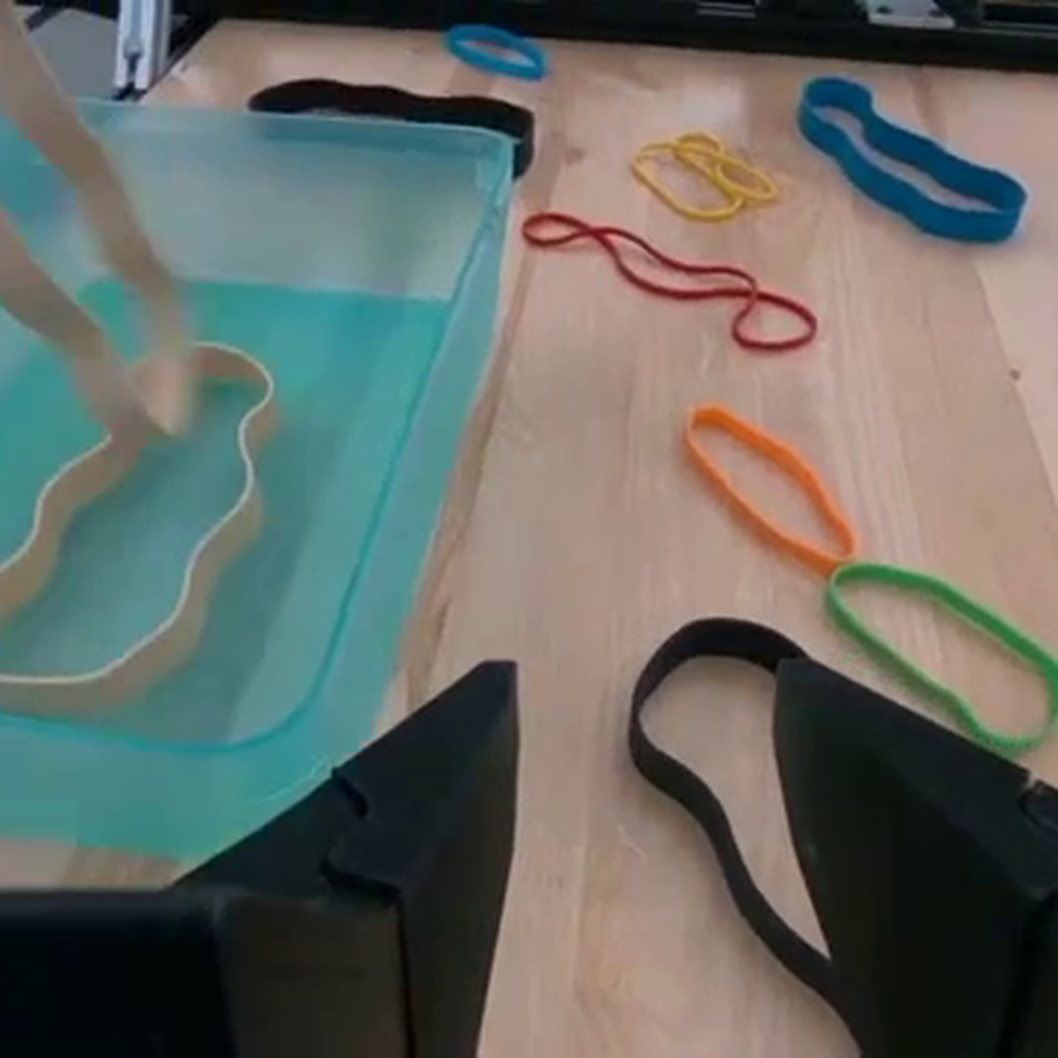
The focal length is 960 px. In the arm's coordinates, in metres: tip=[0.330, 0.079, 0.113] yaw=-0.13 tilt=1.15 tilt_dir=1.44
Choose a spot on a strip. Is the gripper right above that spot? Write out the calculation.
Strip: pixel (953, 221)
Going straight down, the gripper lands at: (606, 1046)
Offset right in the image ≈ 0.164 m
Offset up in the image ≈ 0.327 m
Image right, in the arm's axes = (cos(yaw), sin(yaw)) = (cos(-0.13), sin(-0.13)) = (0.992, -0.130)
Image up, in the arm's axes = (-sin(yaw), cos(yaw)) = (0.130, 0.992)
Move = offset right × image right + offset up × image up = 0.164 × (0.992, -0.130) + 0.327 × (0.130, 0.992) = (0.205, 0.303) m
Goal = tip + move = (0.330, 0.079) + (0.205, 0.303) = (0.535, 0.382) m
Distance to move = √(0.205² + 0.303²) = 0.366 m
Lined up (within 0.02 m)? 0.366 ≥ 0.02, so no
